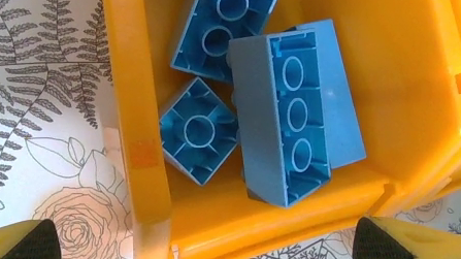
Jaw opening for the blue brick at <198, 125>?
A. 2.2 centimeters
B. 0.9 centimeters
C. 1.4 centimeters
D. 3.3 centimeters
D
Estimate depth: the blue brick at <198, 125>.
A. 16.6 centimeters
B. 30.4 centimeters
A
